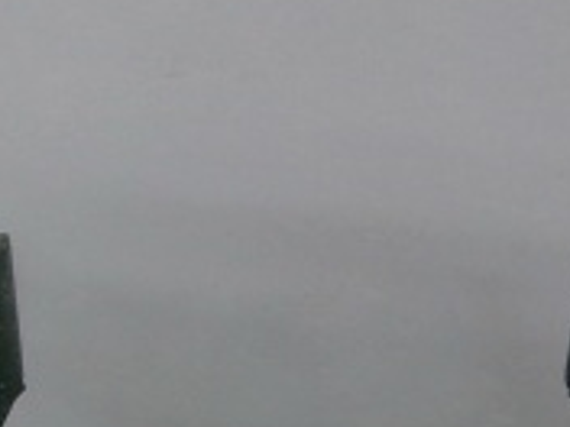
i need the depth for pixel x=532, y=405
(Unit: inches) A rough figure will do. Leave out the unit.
5

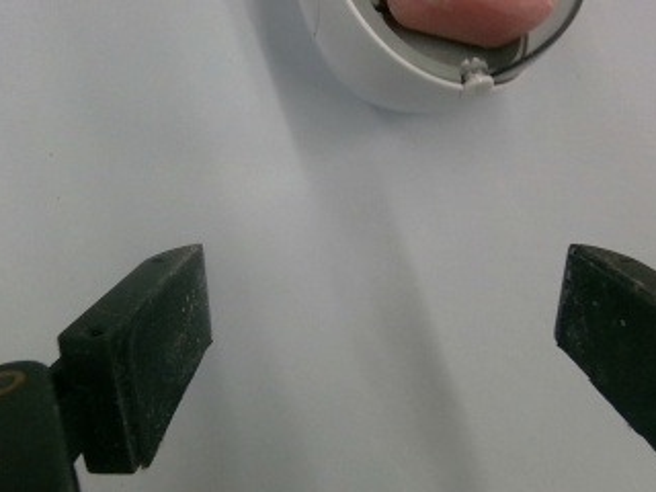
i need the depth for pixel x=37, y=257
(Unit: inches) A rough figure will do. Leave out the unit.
6

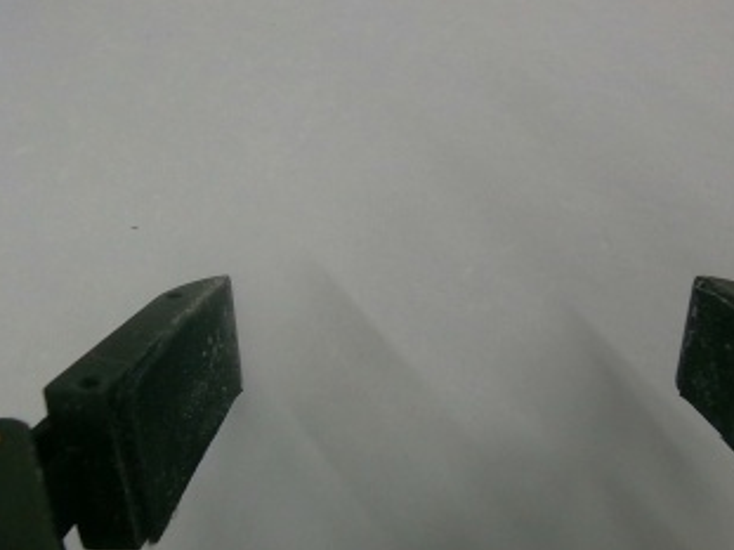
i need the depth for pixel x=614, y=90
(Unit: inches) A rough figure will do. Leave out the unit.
5

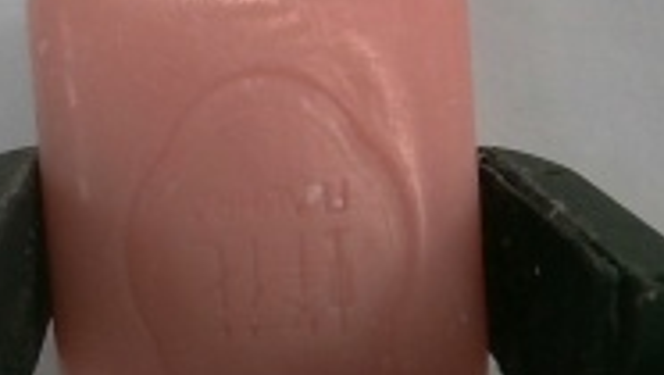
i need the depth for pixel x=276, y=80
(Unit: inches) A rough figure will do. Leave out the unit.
3

